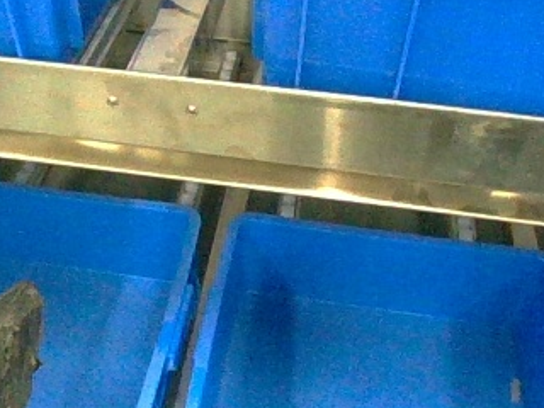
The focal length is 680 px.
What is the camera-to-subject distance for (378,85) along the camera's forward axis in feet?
1.47

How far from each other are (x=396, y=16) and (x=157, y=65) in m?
0.17

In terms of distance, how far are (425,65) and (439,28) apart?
2.9 centimetres

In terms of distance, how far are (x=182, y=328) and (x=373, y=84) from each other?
47.9cm

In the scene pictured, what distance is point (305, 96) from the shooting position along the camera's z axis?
0.38 metres

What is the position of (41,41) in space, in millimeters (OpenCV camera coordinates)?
(-159, -112, 457)

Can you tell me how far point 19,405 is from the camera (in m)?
0.09

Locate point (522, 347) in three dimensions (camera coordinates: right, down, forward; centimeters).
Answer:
(31.8, 18.1, 87.5)

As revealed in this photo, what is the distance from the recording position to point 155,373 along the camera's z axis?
0.75 m

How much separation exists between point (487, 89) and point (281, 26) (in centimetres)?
13.9

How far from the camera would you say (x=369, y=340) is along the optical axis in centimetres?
89.6

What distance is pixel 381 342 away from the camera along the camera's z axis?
897mm

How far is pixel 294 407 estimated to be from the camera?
2.781 feet

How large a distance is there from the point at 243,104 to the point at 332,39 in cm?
8.1

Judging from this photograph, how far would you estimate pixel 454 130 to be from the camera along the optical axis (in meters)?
0.39

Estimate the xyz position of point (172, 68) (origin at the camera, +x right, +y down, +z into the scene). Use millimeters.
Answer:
(-69, -93, 462)

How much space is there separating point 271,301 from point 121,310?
0.20 m

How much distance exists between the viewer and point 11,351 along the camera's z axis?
88 millimetres
